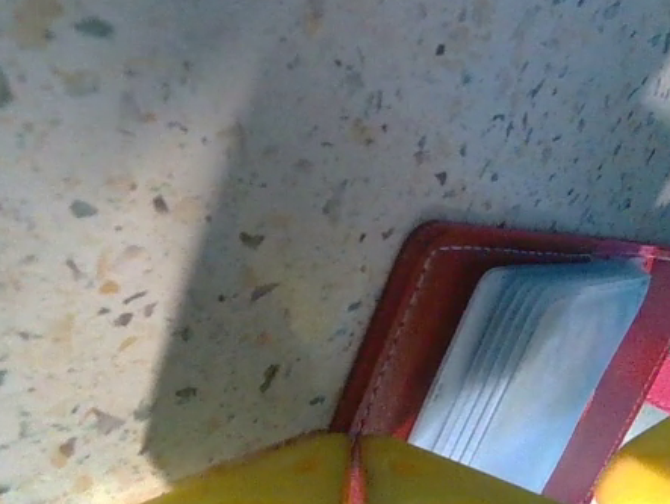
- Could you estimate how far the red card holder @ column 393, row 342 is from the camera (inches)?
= 3.4
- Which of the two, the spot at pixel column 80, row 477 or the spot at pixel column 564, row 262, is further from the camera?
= spot at pixel column 564, row 262
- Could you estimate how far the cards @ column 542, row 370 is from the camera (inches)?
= 4.4
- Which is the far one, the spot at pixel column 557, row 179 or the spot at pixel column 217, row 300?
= spot at pixel column 557, row 179
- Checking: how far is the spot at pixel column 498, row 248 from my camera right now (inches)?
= 3.8
